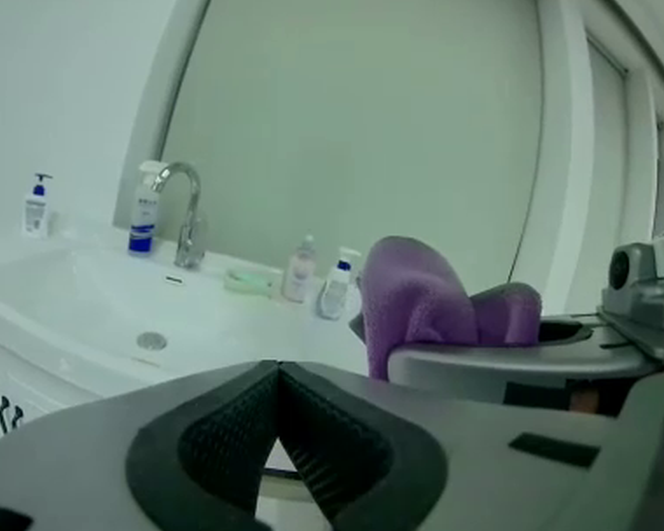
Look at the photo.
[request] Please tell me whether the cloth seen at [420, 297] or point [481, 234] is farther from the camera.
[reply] I'd go with point [481, 234].
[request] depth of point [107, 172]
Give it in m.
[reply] Point [107, 172] sits about 0.554 meters away.
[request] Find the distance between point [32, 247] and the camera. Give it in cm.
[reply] It's roughly 36.5 centimeters from the lens.
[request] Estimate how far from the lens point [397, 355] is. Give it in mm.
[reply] 121 millimeters.
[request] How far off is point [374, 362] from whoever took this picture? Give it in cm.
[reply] Somewhere near 13.2 centimeters.
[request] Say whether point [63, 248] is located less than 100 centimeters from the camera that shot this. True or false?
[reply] true
